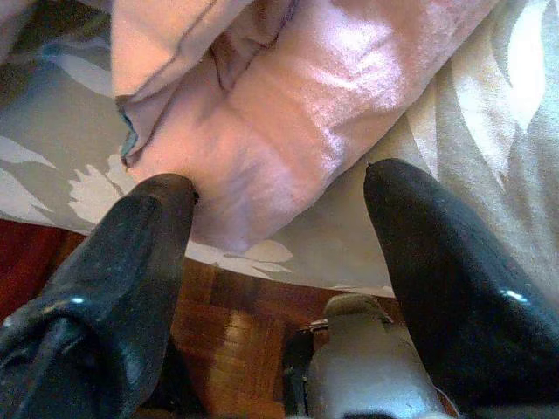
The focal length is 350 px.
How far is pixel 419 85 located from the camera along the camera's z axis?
0.09 meters

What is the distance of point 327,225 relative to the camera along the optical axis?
5.06 inches

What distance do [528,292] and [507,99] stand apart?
64 millimetres

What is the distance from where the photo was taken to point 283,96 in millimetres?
90

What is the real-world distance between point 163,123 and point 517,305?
0.292 feet

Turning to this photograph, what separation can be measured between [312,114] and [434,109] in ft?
0.12

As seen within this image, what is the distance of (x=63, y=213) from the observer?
0.534ft

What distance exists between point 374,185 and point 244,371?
566mm

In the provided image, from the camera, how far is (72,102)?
0.12 meters

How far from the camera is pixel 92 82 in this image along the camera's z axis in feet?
0.38

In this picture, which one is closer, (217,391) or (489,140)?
(489,140)

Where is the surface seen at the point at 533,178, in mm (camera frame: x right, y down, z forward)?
(73, -8, 98)

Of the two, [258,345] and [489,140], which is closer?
[489,140]

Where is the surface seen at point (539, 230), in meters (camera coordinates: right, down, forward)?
(0.078, 0.008, 0.102)

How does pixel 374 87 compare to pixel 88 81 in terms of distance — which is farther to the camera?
pixel 88 81

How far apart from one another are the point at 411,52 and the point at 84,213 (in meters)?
0.15

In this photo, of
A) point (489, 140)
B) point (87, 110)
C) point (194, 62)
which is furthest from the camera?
point (87, 110)

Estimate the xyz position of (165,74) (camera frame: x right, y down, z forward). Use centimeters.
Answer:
(-2.3, -2.8, 7.4)

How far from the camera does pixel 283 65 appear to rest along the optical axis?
0.09m

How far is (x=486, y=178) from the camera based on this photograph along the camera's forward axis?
0.328ft

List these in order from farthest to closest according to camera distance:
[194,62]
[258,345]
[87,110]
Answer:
1. [258,345]
2. [87,110]
3. [194,62]

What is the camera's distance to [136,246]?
6.1 centimetres

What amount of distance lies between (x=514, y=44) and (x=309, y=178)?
65 millimetres
